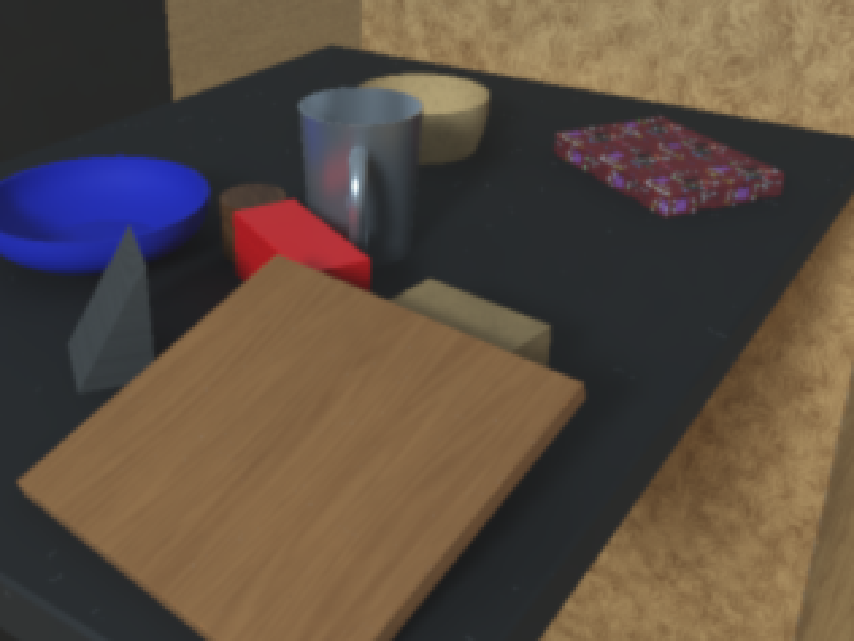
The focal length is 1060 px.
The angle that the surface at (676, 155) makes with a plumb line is 90 deg.
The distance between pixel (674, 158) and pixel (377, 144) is 265 mm.
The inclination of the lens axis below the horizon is 29 deg.
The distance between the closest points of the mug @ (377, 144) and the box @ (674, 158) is 169 mm.
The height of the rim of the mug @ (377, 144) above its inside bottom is 88 mm.
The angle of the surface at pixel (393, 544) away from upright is 71 deg.
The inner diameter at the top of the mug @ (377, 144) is 71 mm.
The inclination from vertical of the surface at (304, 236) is 90 deg.
